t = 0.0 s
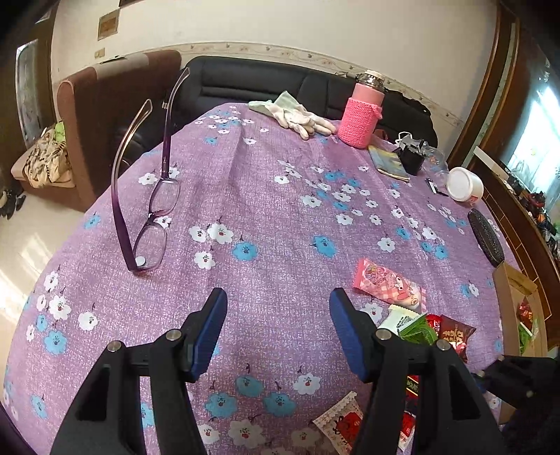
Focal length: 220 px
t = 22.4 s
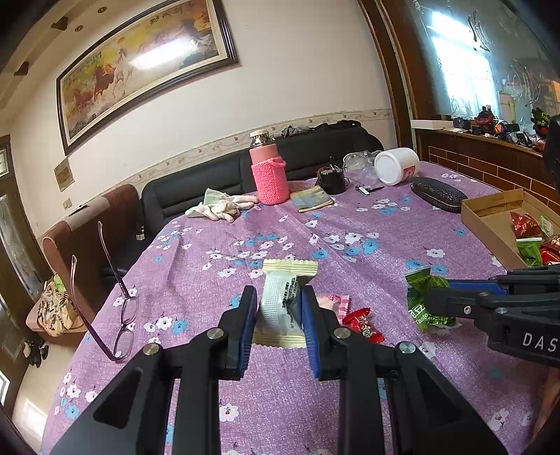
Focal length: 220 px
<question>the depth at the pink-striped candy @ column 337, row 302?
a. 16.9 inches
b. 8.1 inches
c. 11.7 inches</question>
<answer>b. 8.1 inches</answer>
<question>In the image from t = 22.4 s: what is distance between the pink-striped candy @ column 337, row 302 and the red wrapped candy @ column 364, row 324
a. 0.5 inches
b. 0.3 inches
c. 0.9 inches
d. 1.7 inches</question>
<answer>d. 1.7 inches</answer>
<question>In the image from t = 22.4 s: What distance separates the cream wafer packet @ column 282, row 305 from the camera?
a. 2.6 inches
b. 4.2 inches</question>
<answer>b. 4.2 inches</answer>
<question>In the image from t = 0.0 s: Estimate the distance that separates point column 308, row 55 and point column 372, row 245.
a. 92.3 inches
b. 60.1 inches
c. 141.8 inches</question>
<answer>b. 60.1 inches</answer>
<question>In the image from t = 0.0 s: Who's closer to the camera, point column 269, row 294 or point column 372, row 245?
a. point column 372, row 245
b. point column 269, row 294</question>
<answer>b. point column 269, row 294</answer>
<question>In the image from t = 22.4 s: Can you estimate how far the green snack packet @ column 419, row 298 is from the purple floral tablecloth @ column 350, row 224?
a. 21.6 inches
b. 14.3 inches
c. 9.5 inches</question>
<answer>c. 9.5 inches</answer>
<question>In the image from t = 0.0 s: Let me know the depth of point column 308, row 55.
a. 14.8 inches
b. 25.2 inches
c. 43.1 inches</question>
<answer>c. 43.1 inches</answer>
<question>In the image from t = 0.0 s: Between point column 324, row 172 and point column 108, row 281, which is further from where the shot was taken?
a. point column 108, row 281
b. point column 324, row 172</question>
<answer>b. point column 324, row 172</answer>
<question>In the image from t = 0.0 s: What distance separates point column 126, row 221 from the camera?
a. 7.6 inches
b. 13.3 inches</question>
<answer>a. 7.6 inches</answer>
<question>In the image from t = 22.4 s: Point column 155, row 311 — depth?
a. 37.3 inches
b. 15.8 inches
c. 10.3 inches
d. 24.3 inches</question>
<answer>c. 10.3 inches</answer>
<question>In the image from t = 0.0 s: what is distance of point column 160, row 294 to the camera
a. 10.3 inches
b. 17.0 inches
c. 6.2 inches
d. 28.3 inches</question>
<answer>c. 6.2 inches</answer>
